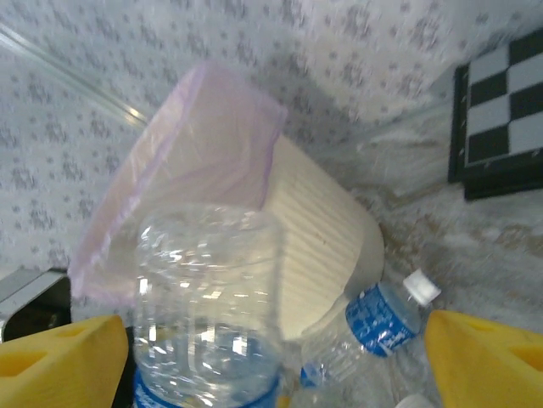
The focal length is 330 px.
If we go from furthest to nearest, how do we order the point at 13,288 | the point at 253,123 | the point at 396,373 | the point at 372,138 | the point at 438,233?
the point at 372,138 → the point at 438,233 → the point at 396,373 → the point at 253,123 → the point at 13,288

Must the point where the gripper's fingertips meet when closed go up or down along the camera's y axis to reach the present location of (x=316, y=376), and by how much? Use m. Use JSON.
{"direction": "down", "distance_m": 0.147}

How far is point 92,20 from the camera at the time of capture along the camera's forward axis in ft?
1.880

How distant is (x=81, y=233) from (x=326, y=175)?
573 mm

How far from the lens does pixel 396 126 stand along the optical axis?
532 millimetres

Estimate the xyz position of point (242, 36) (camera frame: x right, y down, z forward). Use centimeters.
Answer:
(-4.7, -25.8, 50.6)

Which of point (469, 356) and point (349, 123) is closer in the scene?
point (469, 356)

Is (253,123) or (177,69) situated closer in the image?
(253,123)

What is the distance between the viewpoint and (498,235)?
0.328m

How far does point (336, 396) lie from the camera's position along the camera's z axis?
1.243 feet

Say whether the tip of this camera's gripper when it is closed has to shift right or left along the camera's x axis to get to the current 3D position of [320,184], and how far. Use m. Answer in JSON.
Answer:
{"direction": "right", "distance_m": 0.049}

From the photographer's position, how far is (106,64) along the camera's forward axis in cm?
66.8

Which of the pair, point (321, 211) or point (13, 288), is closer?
point (13, 288)

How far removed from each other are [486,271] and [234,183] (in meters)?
0.259

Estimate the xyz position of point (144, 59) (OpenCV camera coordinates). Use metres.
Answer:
(-0.241, -0.273, 0.619)

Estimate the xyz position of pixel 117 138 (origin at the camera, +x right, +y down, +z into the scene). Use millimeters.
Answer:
(-362, -152, 770)

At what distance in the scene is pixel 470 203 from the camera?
36.8 centimetres

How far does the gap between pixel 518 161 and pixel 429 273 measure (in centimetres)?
14.2

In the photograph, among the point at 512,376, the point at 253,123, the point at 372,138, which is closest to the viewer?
the point at 512,376

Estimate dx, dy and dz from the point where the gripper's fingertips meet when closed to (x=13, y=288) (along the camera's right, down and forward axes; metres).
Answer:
(-0.117, 0.002, 0.053)

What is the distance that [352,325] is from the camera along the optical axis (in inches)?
13.13

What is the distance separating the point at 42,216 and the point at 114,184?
32.3 centimetres

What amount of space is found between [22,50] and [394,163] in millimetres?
762

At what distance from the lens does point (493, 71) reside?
1.243 feet

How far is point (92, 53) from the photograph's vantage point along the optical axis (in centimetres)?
65.1

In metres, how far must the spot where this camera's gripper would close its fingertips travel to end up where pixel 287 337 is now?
0.332
